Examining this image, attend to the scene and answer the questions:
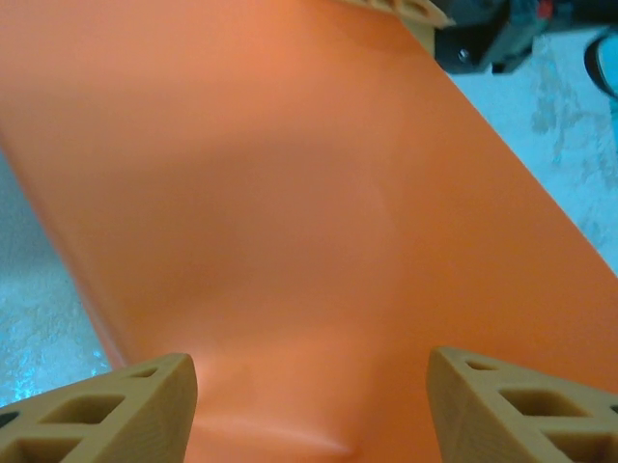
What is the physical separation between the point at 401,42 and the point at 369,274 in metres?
0.10

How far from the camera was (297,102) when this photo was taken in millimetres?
144

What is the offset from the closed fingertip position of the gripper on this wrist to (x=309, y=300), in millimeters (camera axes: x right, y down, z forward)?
(1, -8, 46)

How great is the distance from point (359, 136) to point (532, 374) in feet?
0.34

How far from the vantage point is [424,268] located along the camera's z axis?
5.53 inches

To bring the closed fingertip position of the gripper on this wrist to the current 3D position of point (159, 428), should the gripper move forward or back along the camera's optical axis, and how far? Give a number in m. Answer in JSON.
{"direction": "back", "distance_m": 0.019}

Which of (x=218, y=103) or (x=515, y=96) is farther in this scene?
(x=515, y=96)

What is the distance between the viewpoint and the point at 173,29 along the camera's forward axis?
13.4cm

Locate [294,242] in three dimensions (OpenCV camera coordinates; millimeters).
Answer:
(-4, 5, 140)

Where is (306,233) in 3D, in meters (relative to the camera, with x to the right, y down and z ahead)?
(0.001, 0.002, 0.141)

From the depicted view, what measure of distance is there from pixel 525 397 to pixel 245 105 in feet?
0.40

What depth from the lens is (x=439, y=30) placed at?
17.6cm

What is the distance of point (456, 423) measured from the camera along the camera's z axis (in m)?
0.08

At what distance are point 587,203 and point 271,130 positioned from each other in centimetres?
47.4

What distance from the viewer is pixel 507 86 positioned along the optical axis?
365 mm

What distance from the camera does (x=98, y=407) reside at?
0.07 m

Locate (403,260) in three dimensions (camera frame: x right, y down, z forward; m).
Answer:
(0.037, 0.012, 0.142)

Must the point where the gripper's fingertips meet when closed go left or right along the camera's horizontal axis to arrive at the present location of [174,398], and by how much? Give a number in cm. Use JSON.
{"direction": "left", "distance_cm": 2.9}

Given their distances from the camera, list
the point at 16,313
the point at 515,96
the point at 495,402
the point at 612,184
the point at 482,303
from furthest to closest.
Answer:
the point at 612,184, the point at 515,96, the point at 16,313, the point at 482,303, the point at 495,402

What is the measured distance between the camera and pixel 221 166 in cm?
13.6

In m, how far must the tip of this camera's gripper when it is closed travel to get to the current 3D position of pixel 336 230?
0.06

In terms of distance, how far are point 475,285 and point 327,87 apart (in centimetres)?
9.3

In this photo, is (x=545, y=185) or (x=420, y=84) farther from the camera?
(x=545, y=185)

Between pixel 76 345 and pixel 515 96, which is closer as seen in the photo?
pixel 76 345

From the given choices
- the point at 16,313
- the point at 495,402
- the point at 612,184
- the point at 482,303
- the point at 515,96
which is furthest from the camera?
the point at 612,184

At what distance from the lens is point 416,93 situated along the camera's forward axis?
15.1 cm
